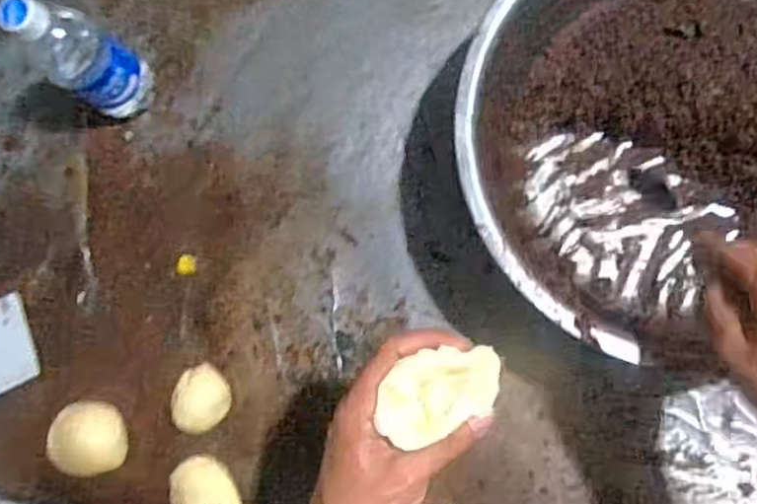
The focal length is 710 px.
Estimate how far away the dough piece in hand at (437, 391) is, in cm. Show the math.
Edge pixels: (373, 423), (500, 360)
Actual size: about 8.3 cm
Size in pixels = sqrt((500 - 373)^2 + (423 - 360)^2) = 142 px
Distance from the camera = focal length * actual size / size in pixels = 710 * 8.3 / 142 = 41.5 cm
